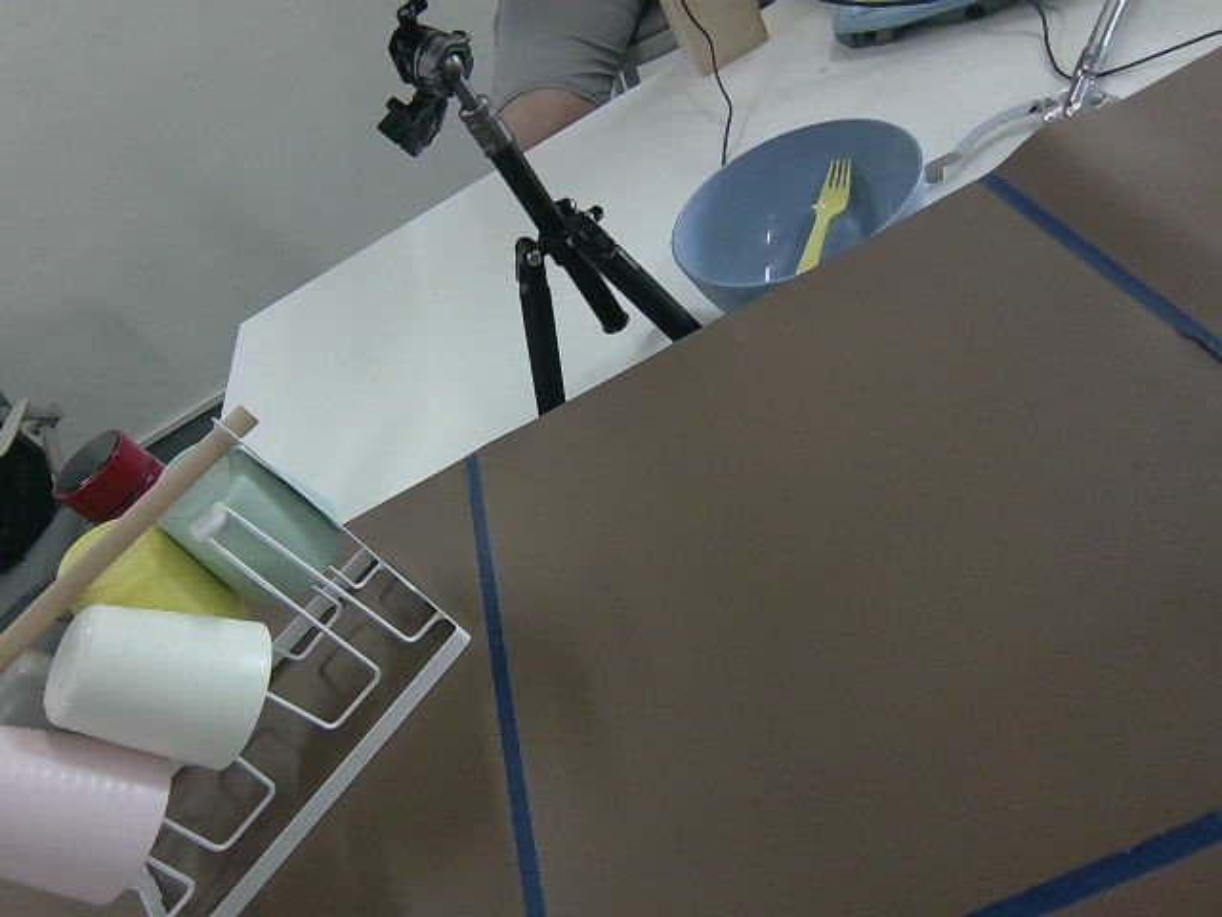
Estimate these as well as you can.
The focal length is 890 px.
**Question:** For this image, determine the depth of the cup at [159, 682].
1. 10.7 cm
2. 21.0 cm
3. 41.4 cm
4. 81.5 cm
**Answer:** 3

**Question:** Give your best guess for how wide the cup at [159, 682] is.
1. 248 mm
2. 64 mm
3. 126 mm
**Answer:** 2

